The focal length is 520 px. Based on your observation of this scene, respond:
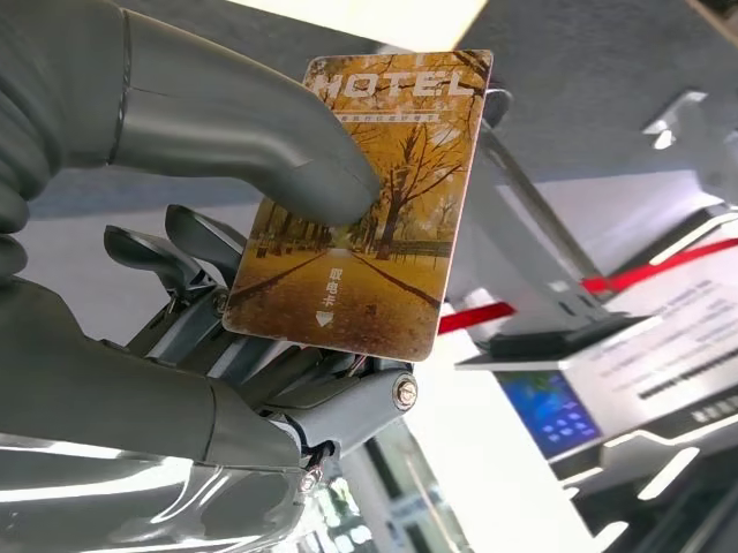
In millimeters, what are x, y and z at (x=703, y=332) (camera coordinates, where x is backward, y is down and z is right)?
(-6743, 743, 4452)

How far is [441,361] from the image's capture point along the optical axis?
143.63 inches

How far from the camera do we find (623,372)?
759.0 cm

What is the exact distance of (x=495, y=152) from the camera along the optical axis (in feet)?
6.596

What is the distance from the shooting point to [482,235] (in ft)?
4.433

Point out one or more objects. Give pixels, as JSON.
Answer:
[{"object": "hotel card", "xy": [389, 259]}]

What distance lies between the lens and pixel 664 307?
7.070 metres

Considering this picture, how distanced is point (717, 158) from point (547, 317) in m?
2.445

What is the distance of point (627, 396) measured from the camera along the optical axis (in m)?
7.593

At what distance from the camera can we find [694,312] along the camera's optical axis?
681.2cm

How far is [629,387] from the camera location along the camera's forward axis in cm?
756.0

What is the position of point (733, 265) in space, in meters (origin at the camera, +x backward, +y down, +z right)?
(-6.457, -0.140, 4.648)
